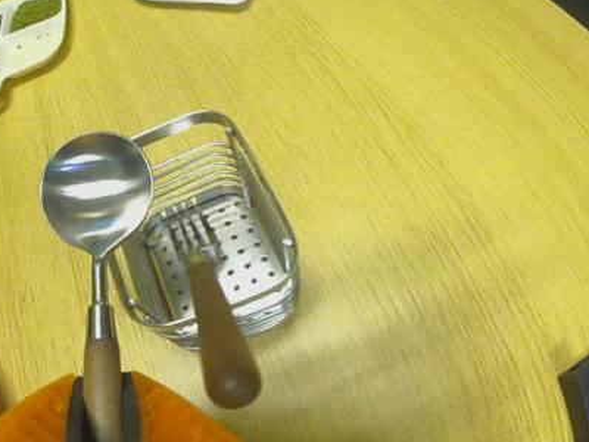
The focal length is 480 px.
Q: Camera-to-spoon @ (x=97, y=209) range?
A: 14.9 centimetres
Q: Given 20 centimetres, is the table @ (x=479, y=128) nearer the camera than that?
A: No
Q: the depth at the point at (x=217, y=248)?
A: 28.2 centimetres
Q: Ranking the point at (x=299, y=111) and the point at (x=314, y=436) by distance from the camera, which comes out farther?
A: The point at (x=299, y=111)
